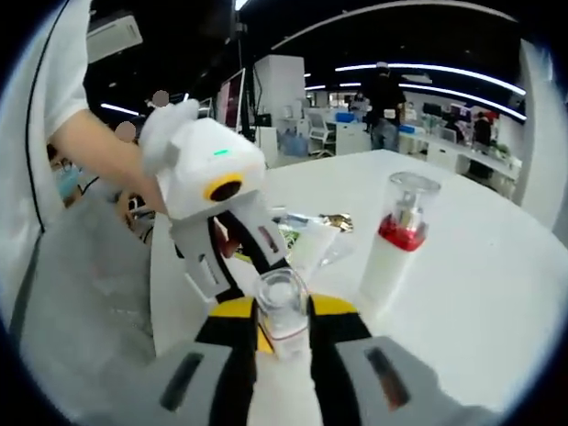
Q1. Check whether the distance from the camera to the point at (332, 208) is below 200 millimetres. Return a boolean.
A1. False

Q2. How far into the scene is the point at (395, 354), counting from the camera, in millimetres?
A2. 42 millimetres

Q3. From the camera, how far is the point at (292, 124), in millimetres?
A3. 3976 millimetres

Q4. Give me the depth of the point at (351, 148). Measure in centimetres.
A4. 265.5 centimetres

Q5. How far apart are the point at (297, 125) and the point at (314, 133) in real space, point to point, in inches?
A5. 19.8 inches

